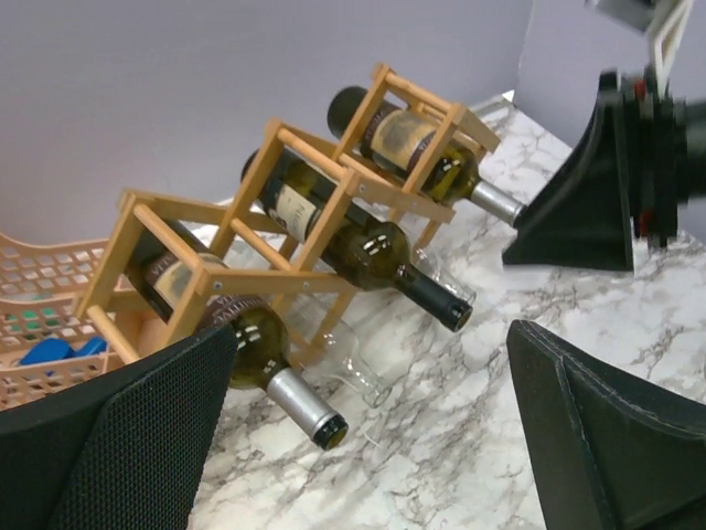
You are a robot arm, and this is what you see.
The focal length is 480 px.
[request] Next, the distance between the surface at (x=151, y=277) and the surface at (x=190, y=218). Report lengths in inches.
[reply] 2.7
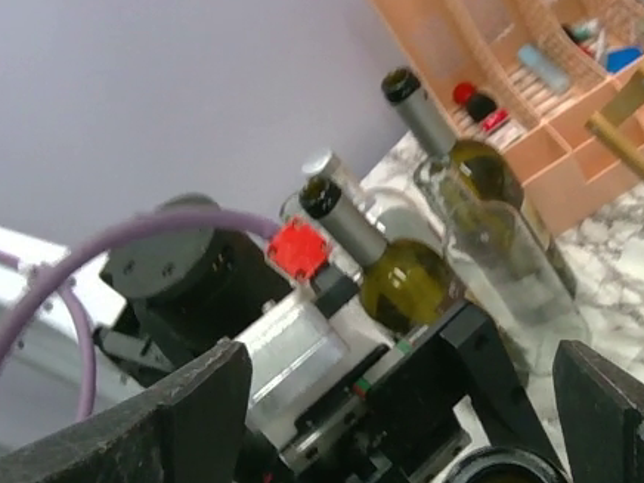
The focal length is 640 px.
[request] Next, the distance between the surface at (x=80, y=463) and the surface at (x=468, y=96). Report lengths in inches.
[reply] 31.9
